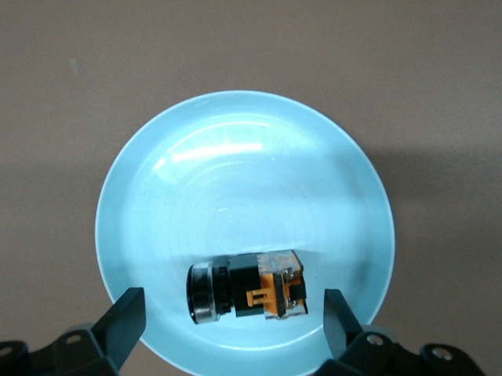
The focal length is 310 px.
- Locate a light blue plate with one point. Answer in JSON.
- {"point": [236, 173]}
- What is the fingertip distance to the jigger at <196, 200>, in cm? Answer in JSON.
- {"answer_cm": null}
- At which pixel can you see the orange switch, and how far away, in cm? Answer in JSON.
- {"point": [247, 286], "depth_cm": 17.0}
